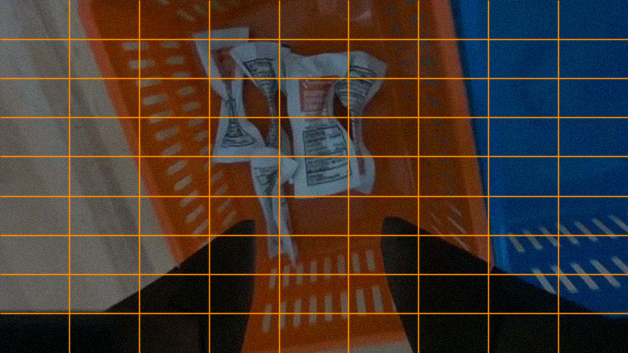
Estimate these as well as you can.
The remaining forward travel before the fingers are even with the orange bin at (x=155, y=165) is 3.7 cm.
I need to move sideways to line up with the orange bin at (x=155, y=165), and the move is 5.6 cm left.
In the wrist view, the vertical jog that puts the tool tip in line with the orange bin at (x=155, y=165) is 0.6 cm up.
